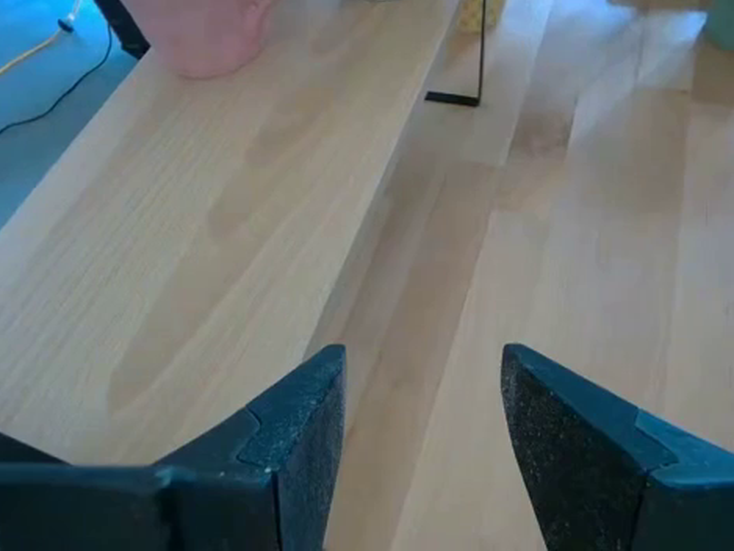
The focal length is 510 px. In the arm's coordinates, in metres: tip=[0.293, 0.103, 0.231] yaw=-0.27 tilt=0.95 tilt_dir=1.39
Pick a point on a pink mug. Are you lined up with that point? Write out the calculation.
Pink mug: pixel (202, 24)
Spot straight below the gripper: (446, 527)
Offset right in the image ≈ -0.114 m
Offset up in the image ≈ 0.228 m
Image right, in the arm's axes = (cos(yaw), sin(yaw)) = (cos(-0.27), sin(-0.27)) = (0.964, -0.267)
Image up, in the arm's axes = (-sin(yaw), cos(yaw)) = (0.267, 0.964)
Move = offset right · image right + offset up · image up = -0.114 · (0.964, -0.267) + 0.228 · (0.267, 0.964) = (-0.049, 0.250) m
Target = tip + move = (0.293, 0.103) + (-0.049, 0.250) = (0.244, 0.353) m
Length of the move = √((-0.049)² + 0.250²) = 0.255 m
Lined up (within 0.02 m)? 0.255 ≥ 0.02, so no
